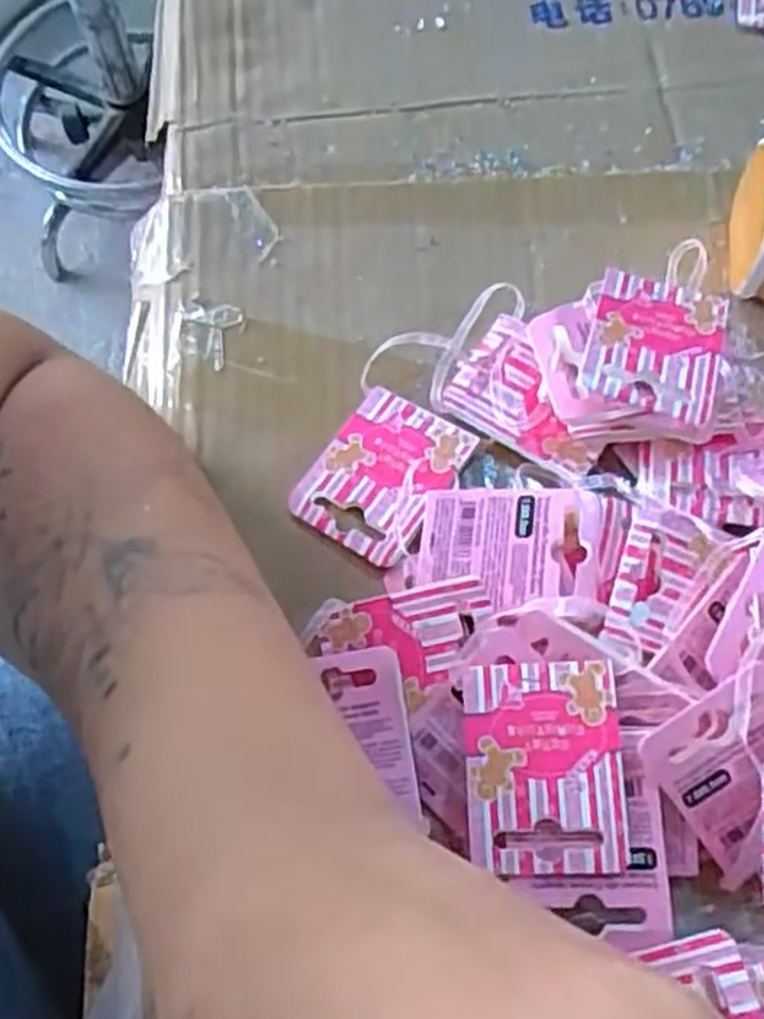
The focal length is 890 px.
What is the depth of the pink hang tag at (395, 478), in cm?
32.0
